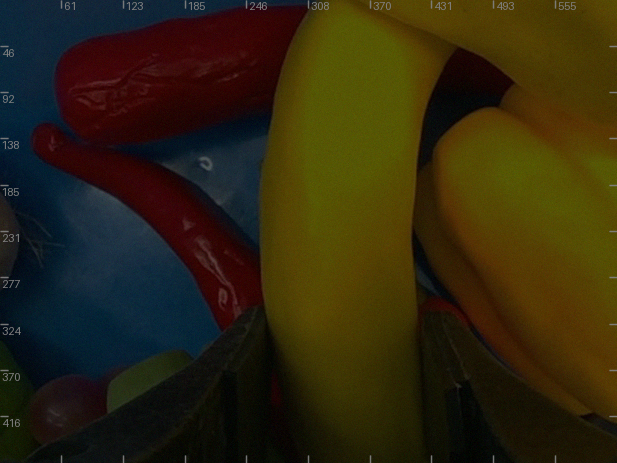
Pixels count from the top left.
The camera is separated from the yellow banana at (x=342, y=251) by 13 centimetres.
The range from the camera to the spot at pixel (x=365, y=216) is 13 centimetres.
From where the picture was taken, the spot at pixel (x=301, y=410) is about 13 centimetres away.
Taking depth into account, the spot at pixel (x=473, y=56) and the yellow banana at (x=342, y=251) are 7 centimetres apart.
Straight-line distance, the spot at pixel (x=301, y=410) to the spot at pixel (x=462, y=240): 5 centimetres.
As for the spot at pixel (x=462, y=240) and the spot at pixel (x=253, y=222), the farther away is the spot at pixel (x=253, y=222).
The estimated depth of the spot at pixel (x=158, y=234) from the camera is 20 centimetres.
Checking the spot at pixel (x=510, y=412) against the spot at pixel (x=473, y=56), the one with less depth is the spot at pixel (x=510, y=412).
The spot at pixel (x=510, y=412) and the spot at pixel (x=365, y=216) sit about 5 centimetres from each other.
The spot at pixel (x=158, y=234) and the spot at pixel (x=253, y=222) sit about 3 centimetres from each other.
